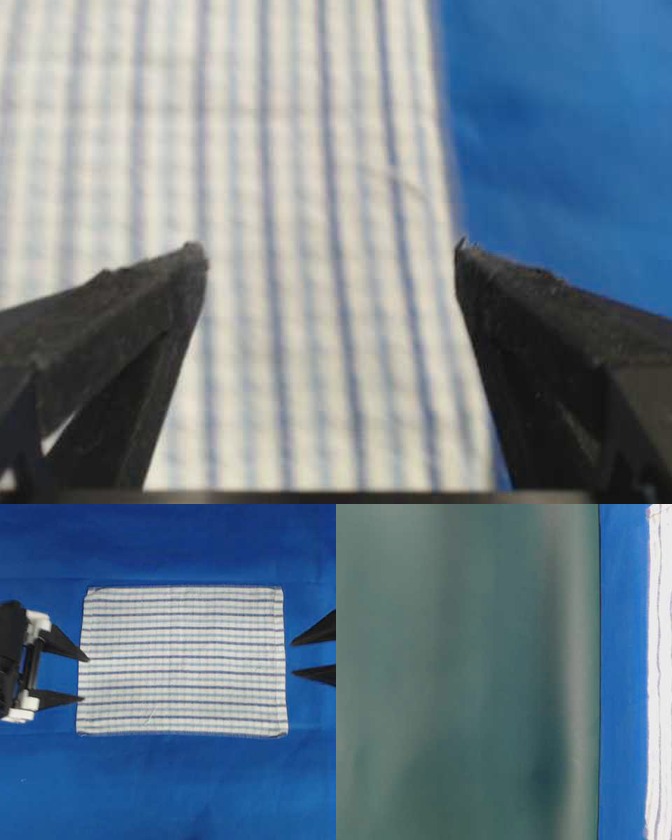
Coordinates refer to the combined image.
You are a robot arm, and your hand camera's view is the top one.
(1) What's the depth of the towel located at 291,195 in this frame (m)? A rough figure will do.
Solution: 0.31 m.
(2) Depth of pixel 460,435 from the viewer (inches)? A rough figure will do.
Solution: 11 in.
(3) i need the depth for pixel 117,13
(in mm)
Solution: 328 mm.
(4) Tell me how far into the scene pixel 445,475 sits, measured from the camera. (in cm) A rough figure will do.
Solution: 27 cm.
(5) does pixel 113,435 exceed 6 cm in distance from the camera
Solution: Yes.
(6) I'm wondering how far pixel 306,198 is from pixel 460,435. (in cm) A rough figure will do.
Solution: 11 cm.
